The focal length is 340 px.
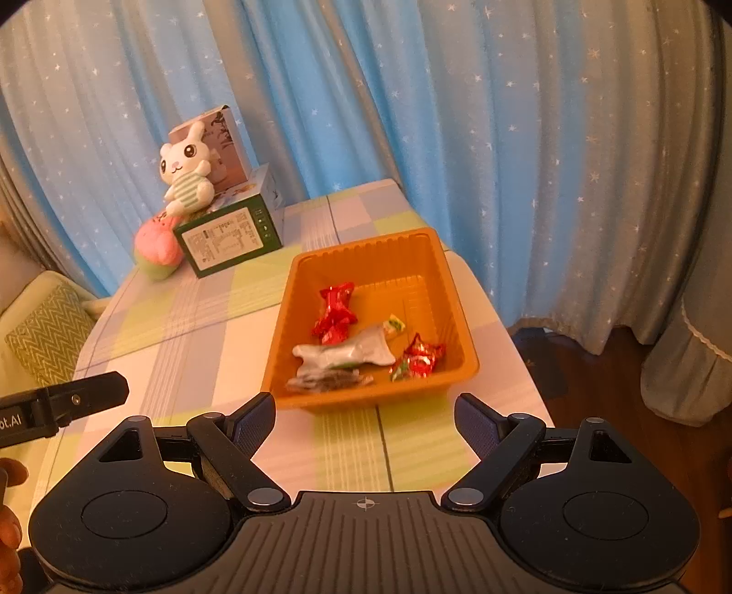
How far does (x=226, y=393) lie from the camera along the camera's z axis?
0.43 m

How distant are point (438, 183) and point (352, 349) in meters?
0.70

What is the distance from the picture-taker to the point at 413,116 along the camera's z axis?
0.77 m

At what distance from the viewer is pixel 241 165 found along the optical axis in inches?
26.93

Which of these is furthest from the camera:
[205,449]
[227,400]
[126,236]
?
[126,236]

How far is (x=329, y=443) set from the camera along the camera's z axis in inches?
13.63

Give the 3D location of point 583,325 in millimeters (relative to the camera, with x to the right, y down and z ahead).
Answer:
(844, 34, 1131)

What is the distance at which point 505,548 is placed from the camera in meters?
0.04

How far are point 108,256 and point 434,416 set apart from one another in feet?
4.97

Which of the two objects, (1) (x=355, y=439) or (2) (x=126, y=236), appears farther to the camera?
(2) (x=126, y=236)

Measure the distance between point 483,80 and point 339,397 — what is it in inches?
30.75

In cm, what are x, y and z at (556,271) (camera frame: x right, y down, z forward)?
(66.9, -15.9, 105.7)

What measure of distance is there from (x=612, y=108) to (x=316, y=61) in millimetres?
795

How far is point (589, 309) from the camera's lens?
1.07 metres

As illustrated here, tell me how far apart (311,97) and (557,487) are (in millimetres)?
961

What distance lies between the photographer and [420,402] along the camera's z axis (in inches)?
14.04

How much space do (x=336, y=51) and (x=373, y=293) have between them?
2.021 ft

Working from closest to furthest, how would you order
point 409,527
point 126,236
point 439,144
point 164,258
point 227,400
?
1. point 409,527
2. point 227,400
3. point 164,258
4. point 439,144
5. point 126,236

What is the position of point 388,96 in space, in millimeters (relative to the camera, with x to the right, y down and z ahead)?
(59, -548, 725)

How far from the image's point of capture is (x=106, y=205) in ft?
3.28

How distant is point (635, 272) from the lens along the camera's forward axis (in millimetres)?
889

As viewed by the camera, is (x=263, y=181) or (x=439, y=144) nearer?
(x=263, y=181)

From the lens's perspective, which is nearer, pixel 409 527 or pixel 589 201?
pixel 409 527
